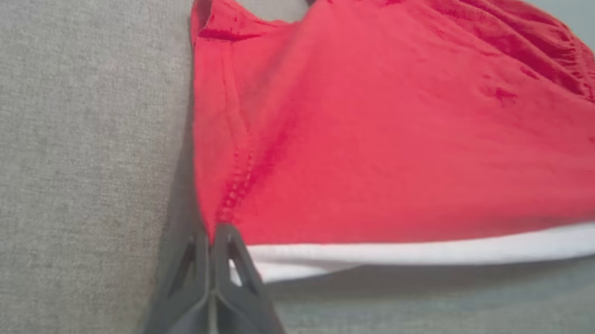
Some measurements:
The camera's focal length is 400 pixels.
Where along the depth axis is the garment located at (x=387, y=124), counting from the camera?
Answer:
20.6 centimeters
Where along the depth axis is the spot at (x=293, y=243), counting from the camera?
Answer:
14.3 centimeters
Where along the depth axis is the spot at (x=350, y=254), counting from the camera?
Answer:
15.1 centimeters
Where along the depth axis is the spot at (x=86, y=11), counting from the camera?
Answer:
16.5 centimeters
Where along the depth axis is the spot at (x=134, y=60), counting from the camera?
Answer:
16.2 centimeters
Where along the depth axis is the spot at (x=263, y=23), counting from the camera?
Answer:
20.4 centimeters
